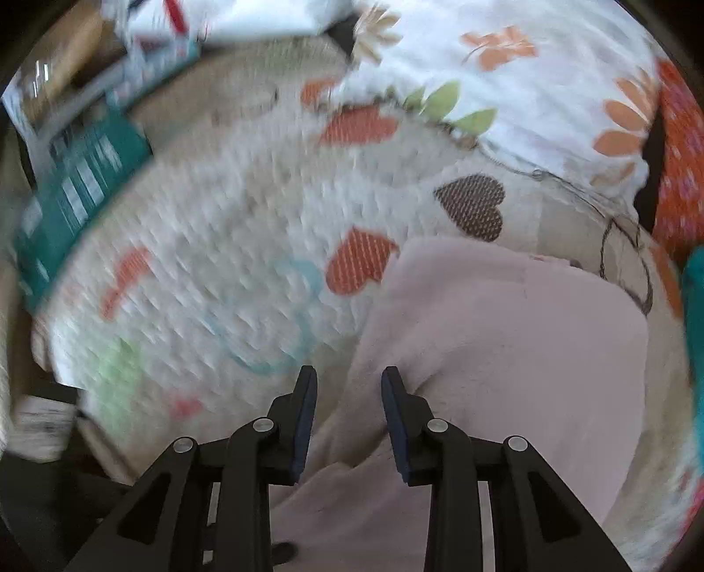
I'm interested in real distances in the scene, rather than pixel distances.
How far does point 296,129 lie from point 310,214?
141 millimetres

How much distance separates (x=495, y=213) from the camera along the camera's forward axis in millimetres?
209

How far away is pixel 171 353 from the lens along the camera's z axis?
18.9cm

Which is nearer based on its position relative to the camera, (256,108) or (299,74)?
(256,108)

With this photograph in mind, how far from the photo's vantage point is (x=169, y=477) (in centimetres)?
5.1

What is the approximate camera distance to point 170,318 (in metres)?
0.202

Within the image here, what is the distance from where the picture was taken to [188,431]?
0.534 feet

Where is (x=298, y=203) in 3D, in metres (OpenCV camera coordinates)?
(-0.046, -0.091, 0.237)

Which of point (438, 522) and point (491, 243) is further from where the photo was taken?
point (491, 243)

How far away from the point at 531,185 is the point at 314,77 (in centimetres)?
37.2

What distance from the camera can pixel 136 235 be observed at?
9.52 inches

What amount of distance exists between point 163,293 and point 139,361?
0.068m

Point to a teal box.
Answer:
(79, 185)

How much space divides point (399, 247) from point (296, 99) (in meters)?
0.287

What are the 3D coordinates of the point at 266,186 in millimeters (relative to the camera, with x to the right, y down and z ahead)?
(-81, -116, 246)

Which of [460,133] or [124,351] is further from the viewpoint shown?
[460,133]

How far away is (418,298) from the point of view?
6.32 inches

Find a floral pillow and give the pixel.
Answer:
(506, 79)

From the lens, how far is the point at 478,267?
0.170 metres
